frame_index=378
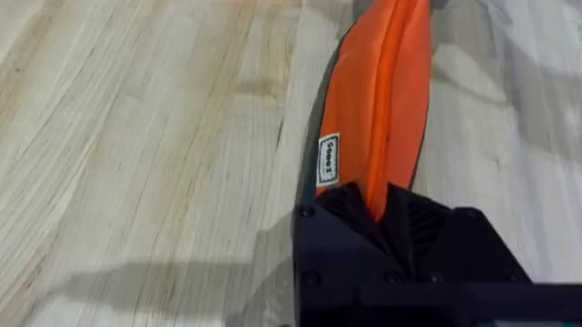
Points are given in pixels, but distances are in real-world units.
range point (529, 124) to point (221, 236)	33 cm
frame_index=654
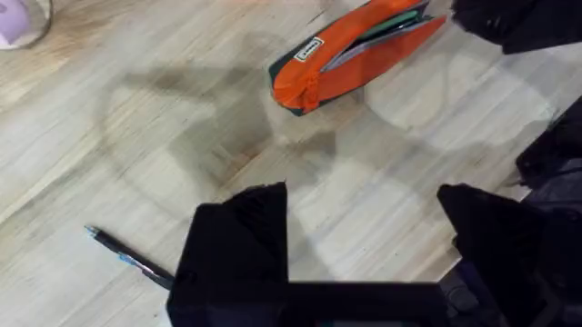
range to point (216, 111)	43 cm
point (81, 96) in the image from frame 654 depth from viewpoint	39 cm
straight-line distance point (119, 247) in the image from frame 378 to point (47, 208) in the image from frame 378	6 cm
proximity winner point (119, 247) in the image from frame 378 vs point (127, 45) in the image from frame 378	point (119, 247) in the image from frame 378
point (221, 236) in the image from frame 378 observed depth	24 cm
